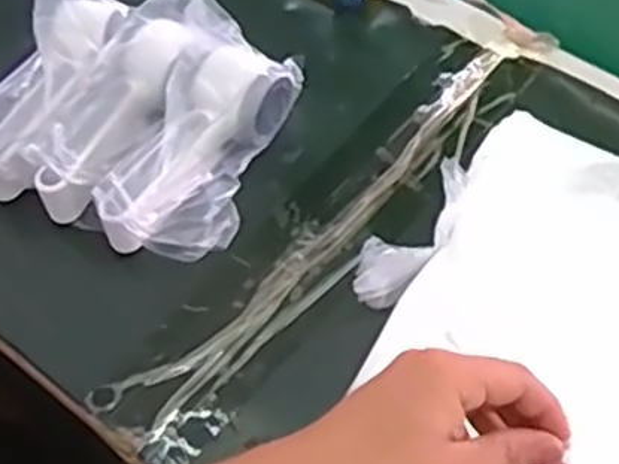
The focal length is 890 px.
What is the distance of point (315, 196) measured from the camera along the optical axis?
0.62 m

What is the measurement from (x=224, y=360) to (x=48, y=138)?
17.6cm

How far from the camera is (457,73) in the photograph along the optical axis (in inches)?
26.65

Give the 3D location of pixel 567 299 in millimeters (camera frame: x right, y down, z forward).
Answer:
(150, 39, 520)

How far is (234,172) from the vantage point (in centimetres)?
61.4

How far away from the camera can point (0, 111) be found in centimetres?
59.5

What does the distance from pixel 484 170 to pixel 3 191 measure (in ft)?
1.03

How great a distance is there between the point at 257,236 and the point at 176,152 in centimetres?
7.7

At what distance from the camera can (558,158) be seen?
554 millimetres

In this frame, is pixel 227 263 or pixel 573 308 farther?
pixel 227 263

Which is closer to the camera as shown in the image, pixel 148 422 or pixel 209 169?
pixel 148 422

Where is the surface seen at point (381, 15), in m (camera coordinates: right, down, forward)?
(0.058, -0.176, 0.724)

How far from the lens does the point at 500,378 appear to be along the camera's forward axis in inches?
15.46

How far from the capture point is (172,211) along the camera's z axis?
57.7 centimetres

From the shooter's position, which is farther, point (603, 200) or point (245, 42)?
point (245, 42)

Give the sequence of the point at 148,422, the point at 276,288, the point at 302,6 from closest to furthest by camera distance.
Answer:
the point at 148,422, the point at 276,288, the point at 302,6

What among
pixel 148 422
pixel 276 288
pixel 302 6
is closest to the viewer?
pixel 148 422

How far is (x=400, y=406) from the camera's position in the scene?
1.247ft

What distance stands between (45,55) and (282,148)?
17.7 cm

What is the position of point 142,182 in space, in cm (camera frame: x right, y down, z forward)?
(-10.6, -3.1, 56.2)

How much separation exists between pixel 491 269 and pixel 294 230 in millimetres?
138

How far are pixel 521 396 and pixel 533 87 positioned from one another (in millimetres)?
313

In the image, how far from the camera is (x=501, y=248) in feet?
1.75
